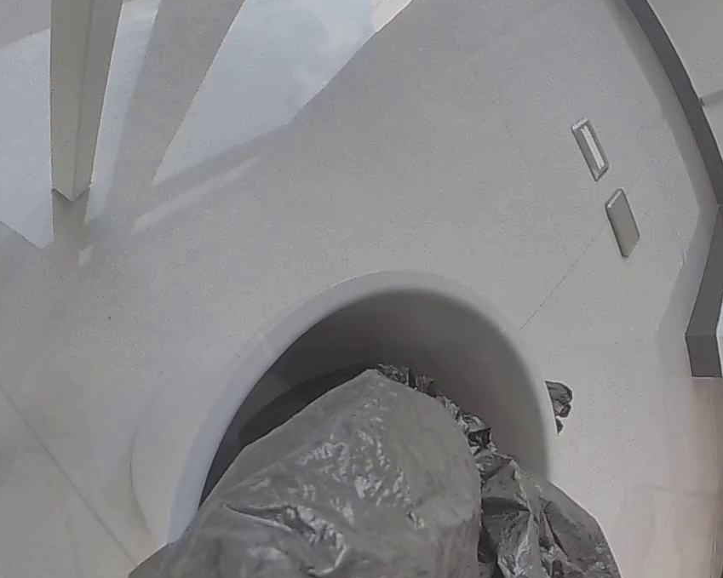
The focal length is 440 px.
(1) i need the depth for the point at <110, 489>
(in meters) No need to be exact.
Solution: ~0.29 meters
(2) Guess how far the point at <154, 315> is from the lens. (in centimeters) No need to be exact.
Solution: ~35 centimeters
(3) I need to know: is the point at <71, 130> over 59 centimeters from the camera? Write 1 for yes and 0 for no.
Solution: 0
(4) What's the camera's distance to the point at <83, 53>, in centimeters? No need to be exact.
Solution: ~19 centimeters
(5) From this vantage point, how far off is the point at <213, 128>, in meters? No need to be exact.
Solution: ~0.43 meters
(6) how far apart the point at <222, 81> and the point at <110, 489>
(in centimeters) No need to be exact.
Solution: ~42 centimeters
